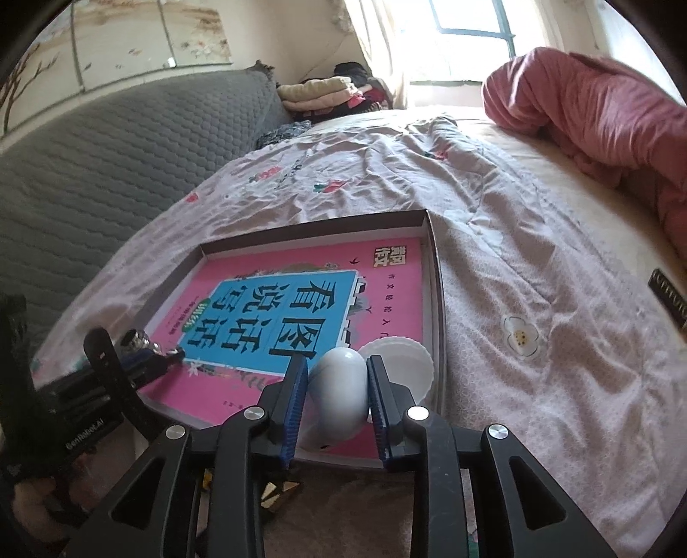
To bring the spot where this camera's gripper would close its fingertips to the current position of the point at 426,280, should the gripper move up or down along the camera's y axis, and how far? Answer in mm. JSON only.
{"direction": "up", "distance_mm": 48}

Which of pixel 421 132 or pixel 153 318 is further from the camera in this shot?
pixel 421 132

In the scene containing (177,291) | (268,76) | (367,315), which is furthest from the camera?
(268,76)

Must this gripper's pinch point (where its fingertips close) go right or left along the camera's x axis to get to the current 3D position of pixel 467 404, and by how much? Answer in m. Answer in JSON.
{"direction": "right", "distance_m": 0.065}

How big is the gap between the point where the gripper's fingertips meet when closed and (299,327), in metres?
0.082

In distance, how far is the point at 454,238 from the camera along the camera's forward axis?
0.748 ft

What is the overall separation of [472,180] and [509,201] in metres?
0.114

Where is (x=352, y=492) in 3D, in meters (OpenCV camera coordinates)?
(0.008, 0.105, 0.113)

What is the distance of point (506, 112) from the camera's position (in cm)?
56.2

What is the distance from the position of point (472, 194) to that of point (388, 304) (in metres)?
0.248

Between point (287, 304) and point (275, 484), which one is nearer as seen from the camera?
point (275, 484)

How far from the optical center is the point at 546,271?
0.587 feet

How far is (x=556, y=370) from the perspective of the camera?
0.128 m

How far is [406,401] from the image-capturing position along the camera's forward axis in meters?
0.087

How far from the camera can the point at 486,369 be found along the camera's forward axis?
133 millimetres

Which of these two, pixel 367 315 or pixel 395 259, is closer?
pixel 367 315

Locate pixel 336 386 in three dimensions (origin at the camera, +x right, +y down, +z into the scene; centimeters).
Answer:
(-0.1, 3.5, 9.6)

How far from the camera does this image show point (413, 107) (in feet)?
6.389

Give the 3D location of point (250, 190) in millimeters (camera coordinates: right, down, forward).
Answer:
(-200, -237, 550)

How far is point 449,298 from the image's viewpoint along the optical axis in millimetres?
186

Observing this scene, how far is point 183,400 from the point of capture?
0.569 feet

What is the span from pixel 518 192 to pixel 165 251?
22.98 inches

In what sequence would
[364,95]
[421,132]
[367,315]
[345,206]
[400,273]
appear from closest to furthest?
[367,315] < [400,273] < [345,206] < [421,132] < [364,95]

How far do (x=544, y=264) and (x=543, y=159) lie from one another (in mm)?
456

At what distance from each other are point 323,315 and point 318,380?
0.108 meters

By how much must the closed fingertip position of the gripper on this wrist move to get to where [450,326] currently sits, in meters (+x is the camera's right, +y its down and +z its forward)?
(0.070, -0.017, 0.028)
